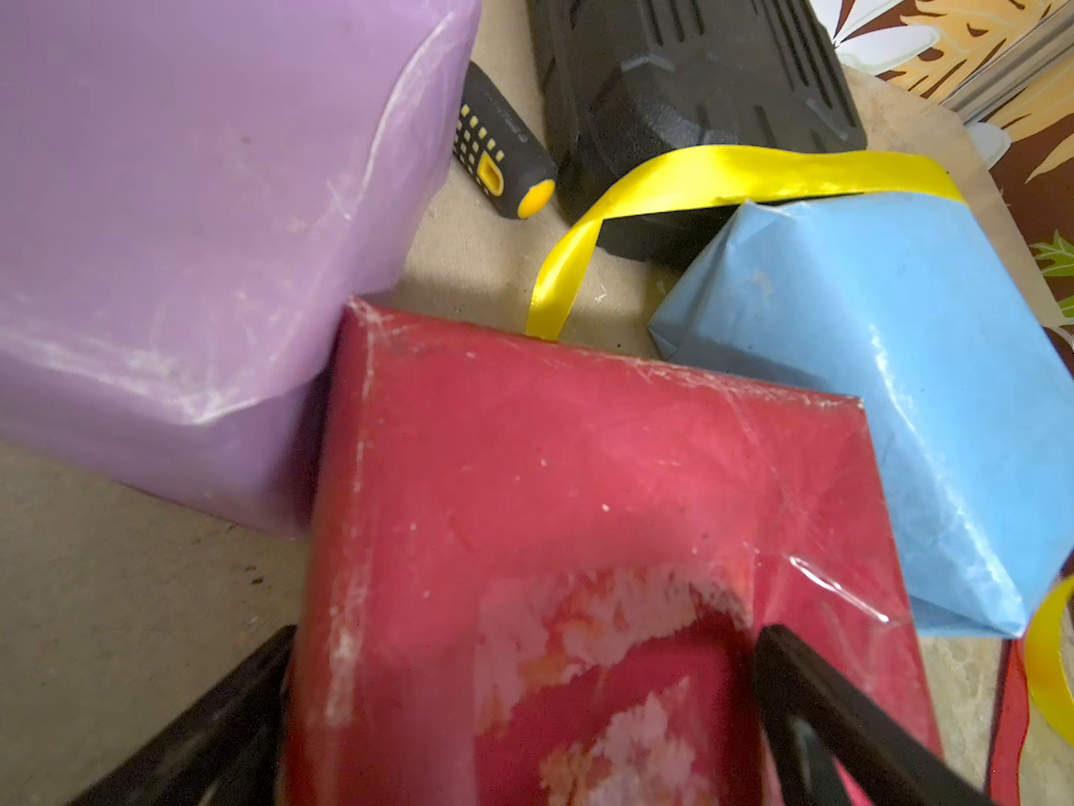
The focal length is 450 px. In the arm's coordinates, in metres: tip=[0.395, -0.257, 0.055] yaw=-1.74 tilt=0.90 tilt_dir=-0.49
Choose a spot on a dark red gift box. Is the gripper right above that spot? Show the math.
Dark red gift box: at (578, 513)
Going straight down, the gripper lands at: (538, 654)
Gap right in the image ≈ -0.003 m
Gap up in the image ≈ 0.024 m
Image right, in the arm's axes = (cos(yaw), sin(yaw)) = (cos(-1.74), sin(-1.74)) = (-0.168, -0.986)
Image up, in the arm's axes = (-sin(yaw), cos(yaw)) = (0.986, -0.168)
Move = gap right × image right + gap up × image up = -0.003 × (-0.168, -0.986) + 0.024 × (0.986, -0.168) = (0.024, -0.001) m
New position = tip + move = (0.395, -0.257) + (0.024, -0.001) = (0.419, -0.258) m
Distance to move = √(0.024² + (-0.001)²) = 0.024 m
Lined up (within 0.02 m)? 0.024 ≥ 0.02, so no
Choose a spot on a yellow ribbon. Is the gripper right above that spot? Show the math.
Yellow ribbon: at (695, 177)
Going straight down, the gripper lands at: (538, 654)
Gap right in the image ≈ 0.048 m
Gap up in the image ≈ 0.127 m
Image right, in the arm's axes = (cos(yaw), sin(yaw)) = (cos(-1.74), sin(-1.74)) = (-0.168, -0.986)
Image up, in the arm's axes = (-sin(yaw), cos(yaw)) = (0.986, -0.168)
Move = gap right × image right + gap up × image up = 0.048 × (-0.168, -0.986) + 0.127 × (0.986, -0.168) = (0.117, -0.069) m
New position = tip + move = (0.395, -0.257) + (0.117, -0.069) = (0.512, -0.326) m
Distance to move = √(0.117² + (-0.069)²) = 0.136 m
Lined up (within 0.02 m)? 0.136 ≥ 0.02, so no
